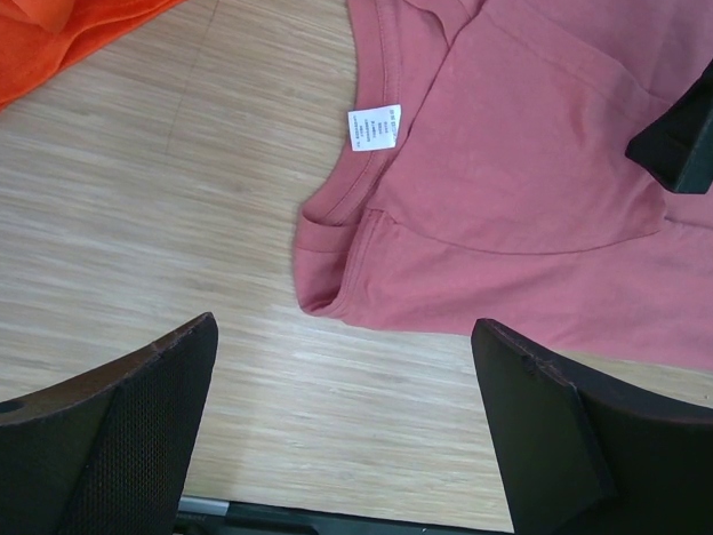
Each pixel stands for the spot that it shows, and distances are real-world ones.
Pixel [130, 55] and pixel [42, 31]: distance? 4 cm
Could you check if pixel [14, 89] is closer to the camera than 40 cm? Yes
Which lies at a shorter distance from the camera: pixel [42, 31] or pixel [247, 421]? Pixel [42, 31]
